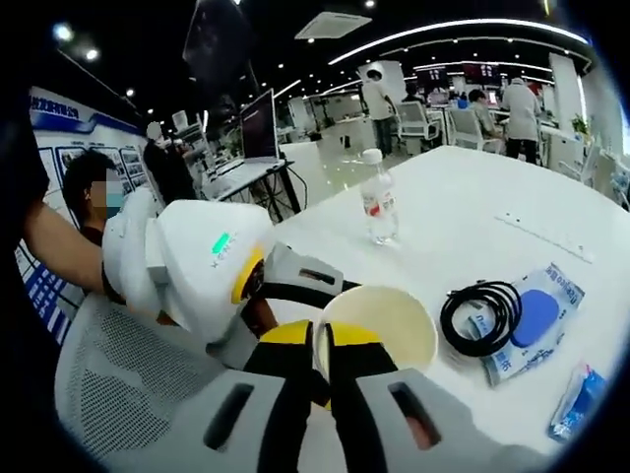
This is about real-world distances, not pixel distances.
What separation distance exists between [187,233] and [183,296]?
24mm

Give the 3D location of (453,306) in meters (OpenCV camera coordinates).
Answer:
(0.169, 0.093, 0.211)

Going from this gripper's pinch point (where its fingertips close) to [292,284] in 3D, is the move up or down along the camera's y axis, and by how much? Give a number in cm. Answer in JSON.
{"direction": "up", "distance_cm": 2.0}

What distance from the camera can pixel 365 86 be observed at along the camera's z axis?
2.683 m

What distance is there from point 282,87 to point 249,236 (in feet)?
19.861

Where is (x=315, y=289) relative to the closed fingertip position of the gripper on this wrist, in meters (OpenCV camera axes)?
(-0.013, -0.016, 0.013)

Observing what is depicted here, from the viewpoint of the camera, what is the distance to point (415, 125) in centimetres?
232.9

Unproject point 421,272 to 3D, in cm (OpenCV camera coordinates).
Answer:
(16.4, 6.3, 29.8)

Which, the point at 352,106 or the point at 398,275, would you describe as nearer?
the point at 398,275

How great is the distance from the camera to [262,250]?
0.083m

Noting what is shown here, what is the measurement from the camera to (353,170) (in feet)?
10.176

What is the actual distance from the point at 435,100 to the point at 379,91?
97.7 centimetres

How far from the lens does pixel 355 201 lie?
567mm

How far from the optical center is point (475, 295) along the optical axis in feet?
0.680

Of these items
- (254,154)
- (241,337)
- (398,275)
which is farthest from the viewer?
(254,154)

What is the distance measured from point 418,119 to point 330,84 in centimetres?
347.1

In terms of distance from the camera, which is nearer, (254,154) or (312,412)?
(312,412)

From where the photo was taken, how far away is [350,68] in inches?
163.66

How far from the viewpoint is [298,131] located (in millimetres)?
5016

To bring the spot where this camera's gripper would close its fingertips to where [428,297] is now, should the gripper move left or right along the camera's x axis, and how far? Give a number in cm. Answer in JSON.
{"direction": "right", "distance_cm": 14.5}

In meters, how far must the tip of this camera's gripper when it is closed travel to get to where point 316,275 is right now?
0.035

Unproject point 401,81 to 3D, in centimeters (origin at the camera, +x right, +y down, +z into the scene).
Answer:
(213.6, -391.5, 403.7)

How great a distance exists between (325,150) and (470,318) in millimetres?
5125

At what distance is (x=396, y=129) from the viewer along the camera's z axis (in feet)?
9.494

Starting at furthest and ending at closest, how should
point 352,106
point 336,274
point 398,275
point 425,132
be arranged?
point 352,106 > point 425,132 > point 398,275 > point 336,274

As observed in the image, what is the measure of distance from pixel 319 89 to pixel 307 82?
0.388 meters

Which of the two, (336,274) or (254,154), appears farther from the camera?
(254,154)
